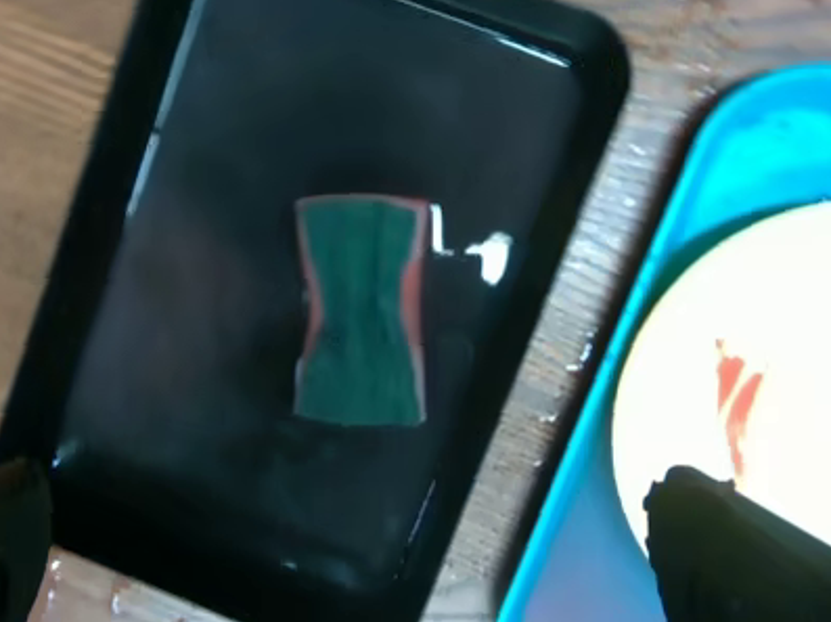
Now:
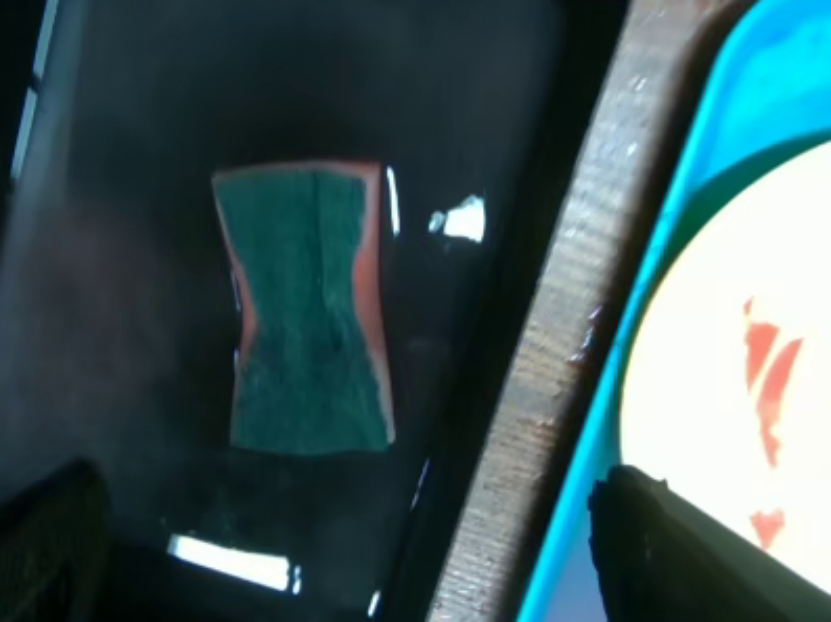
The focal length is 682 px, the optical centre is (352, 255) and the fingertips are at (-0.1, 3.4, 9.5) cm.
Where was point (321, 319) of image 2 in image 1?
[374, 319]
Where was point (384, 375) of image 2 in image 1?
[420, 366]
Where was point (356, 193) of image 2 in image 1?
[410, 222]
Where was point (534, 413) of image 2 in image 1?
[538, 410]
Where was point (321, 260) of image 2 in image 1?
[378, 273]
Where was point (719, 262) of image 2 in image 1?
[700, 303]
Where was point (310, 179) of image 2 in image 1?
[374, 208]
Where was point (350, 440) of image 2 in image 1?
[390, 416]
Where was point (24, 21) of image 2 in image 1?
[158, 71]
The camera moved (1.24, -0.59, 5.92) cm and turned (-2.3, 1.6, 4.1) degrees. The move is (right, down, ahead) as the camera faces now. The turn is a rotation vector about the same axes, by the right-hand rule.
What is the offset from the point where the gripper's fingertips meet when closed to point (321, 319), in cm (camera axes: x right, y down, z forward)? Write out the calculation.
Same point in image 1: (374, 319)
Lens distortion: small
With the camera's turn undone = (374, 319) rotated by (2.3, -1.6, -4.1) degrees = (358, 290)
Parallax in x = 358 − 321 = 37 px
Pixels from centre = 358 − 352 = 6 px
Depth = (focal length × move right − pixels from centre × move ahead) ÷ parallax = (682 × 1.24 − 6 × 5.92) ÷ 37 = (845.68 − 35.52) ÷ 37 = 810.16 ÷ 37 = 21.9 cm
Right of the camera = (x − centre x) × depth ÷ focal length = (321 − 352) × 21.9 ÷ 682 = -1.0 cm
Down from the camera = (y − centre y) × depth ÷ focal length = (319 − 255) × 21.9 ÷ 682 = 2.1 cm
From the fingertips = (right, down, depth) − fingertips = (-1.0, 2.1, 21.9) − (-0.1, 3.4, 9.5) = (-0.9, -1.3, 12.4) cm
If I closed now, would that point be between the fingertips? no
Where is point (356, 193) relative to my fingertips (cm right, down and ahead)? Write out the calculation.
Same point in image 1: (410, 222)
Lens distortion: small
With the camera's turn undone = (410, 222) rotated by (2.3, -1.6, -4.1) degrees = (388, 191)
Parallax in x = 388 − 356 = 32 px
Pixels from centre = 388 − 352 = 36 px
Depth = (focal length × move right − pixels from centre × move ahead) ÷ parallax = (682 × 1.24 − 36 × 5.92) ÷ 32 = (845.68 − 213.12) ÷ 32 = 632.56 ÷ 32 = 19.8 cm
Right of the camera = (x − centre x) × depth ÷ focal length = (356 − 352) × 19.8 ÷ 682 = 0.1 cm
Down from the camera = (y − centre y) × depth ÷ focal length = (193 − 255) × 19.8 ÷ 682 = -1.8 cm
From the fingertips = (right, down, depth) − fingertips = (0.1, -1.8, 19.8) − (-0.1, 3.4, 9.5) = (0.2, -5.2, 10.3) cm
If I closed now, would that point be between the fingertips? no
